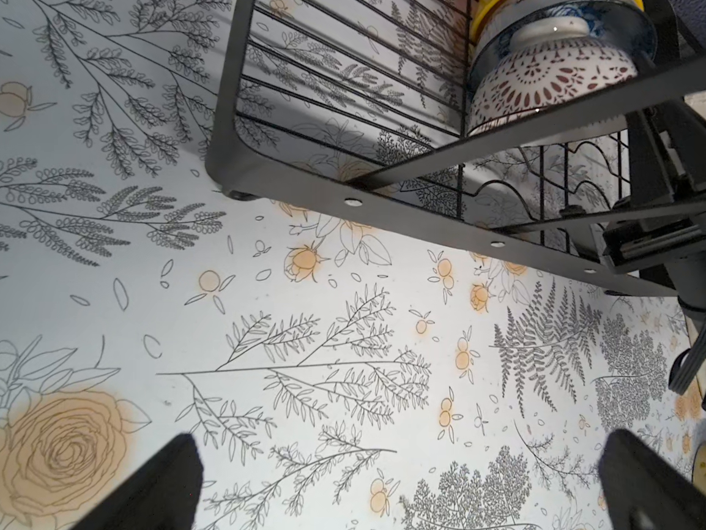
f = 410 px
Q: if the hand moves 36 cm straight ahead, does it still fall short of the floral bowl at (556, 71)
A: No.
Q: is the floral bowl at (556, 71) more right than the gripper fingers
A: Yes.
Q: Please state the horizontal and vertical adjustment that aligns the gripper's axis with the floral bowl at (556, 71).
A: The sideways and vertical offset from the gripper's axis to the floral bowl at (556, 71) is 8.4 cm right and 5.3 cm up.
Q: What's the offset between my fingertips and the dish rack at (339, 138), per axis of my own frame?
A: Travel 3.4 cm left, 1.5 cm up and 17.9 cm forward.
